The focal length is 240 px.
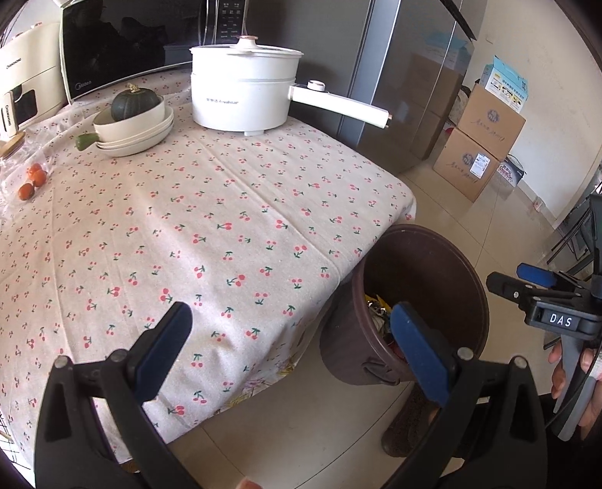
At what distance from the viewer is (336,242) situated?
280 millimetres

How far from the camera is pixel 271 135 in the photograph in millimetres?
443

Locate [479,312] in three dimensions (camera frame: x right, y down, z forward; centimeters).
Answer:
(30.5, 11.7, 30.4)

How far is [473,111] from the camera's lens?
0.839 meters

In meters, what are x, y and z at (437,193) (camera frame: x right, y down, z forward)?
(0.678, -0.246, 1.016)

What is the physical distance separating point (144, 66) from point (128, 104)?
6.63 inches

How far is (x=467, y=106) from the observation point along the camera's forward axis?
84.7cm

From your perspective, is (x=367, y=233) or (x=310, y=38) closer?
(x=367, y=233)

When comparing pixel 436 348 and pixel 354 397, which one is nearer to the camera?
pixel 436 348

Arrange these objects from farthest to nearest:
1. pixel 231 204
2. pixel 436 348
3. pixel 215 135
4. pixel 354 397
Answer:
pixel 354 397
pixel 215 135
pixel 231 204
pixel 436 348

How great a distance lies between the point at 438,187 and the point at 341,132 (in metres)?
0.774

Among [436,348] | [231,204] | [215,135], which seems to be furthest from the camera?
[215,135]

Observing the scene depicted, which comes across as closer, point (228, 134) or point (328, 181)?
point (328, 181)

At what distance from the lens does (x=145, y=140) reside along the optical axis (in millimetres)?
317

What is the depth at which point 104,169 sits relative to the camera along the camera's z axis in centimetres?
29.8

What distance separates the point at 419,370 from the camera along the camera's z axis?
0.251 ft

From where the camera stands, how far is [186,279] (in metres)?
0.220

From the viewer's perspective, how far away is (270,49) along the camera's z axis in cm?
38.1

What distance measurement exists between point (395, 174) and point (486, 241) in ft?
1.902

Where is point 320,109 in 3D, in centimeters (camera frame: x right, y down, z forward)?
(5.9, -37.7, 58.8)

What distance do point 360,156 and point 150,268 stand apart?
0.419 m

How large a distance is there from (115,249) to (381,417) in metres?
0.609

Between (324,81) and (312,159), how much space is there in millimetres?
313
